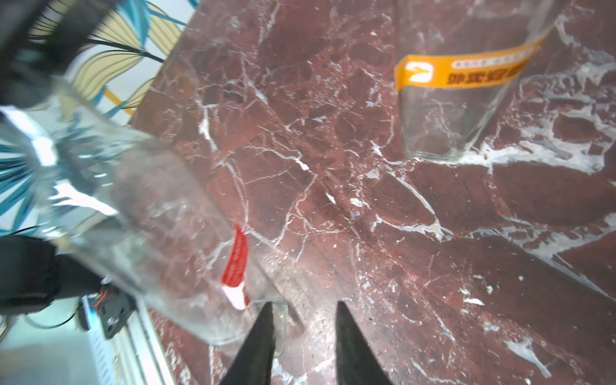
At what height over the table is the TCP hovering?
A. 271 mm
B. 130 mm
B
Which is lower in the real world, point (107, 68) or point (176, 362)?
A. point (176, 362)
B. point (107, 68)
A
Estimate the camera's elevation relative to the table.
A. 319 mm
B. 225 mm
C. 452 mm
B
